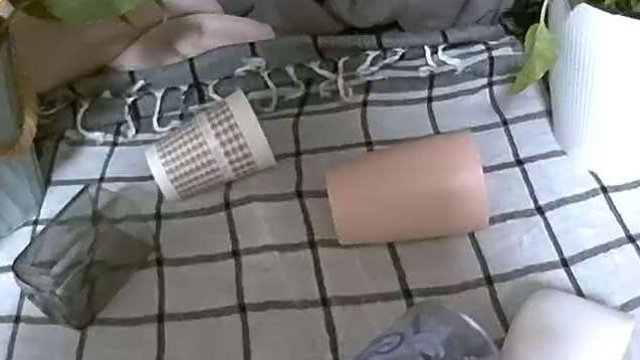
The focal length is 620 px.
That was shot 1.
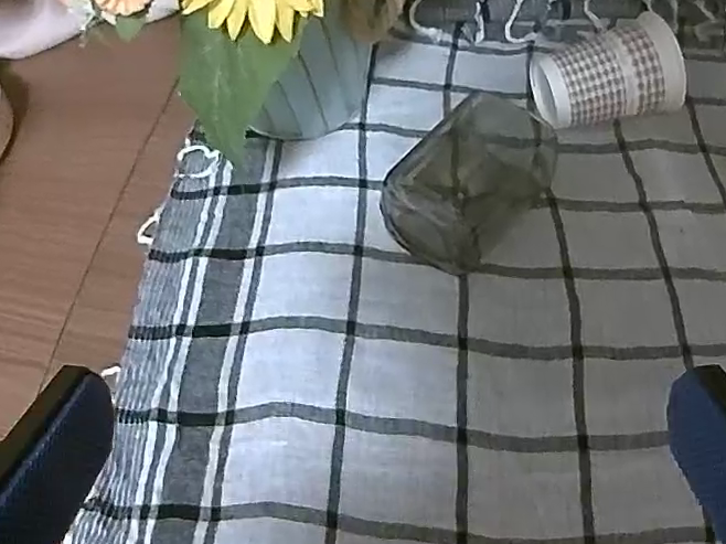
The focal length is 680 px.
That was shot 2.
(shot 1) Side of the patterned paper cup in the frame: left.
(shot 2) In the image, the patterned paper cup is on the right.
